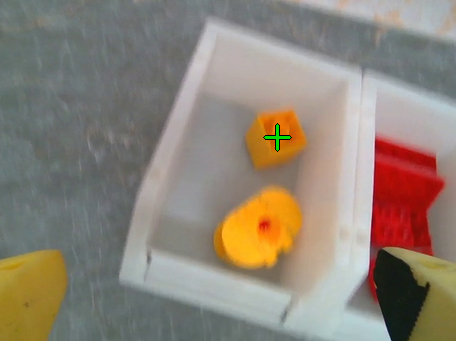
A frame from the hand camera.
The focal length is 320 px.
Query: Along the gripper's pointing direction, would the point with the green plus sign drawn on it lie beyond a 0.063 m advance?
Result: Yes.
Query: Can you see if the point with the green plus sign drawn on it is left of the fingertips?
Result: No.
